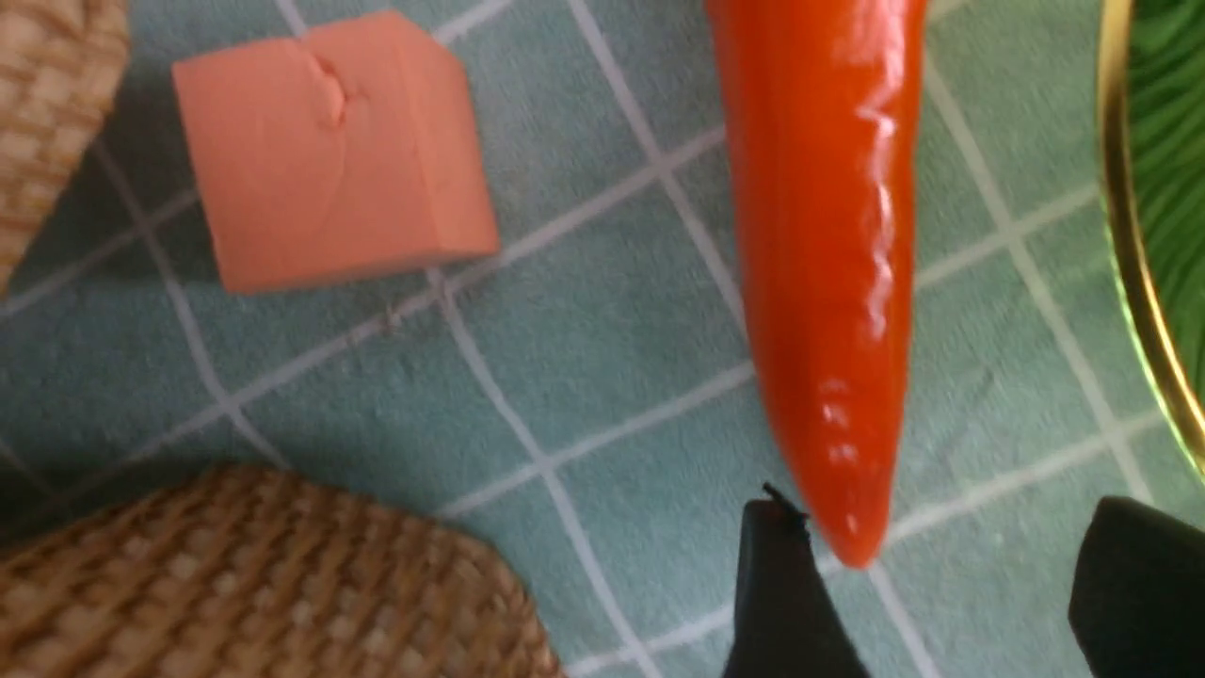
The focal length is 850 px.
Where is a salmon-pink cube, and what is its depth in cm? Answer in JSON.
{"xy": [330, 150], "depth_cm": 13.5}
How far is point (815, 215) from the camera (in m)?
0.133
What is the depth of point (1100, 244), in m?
0.157
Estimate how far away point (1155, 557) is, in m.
0.101
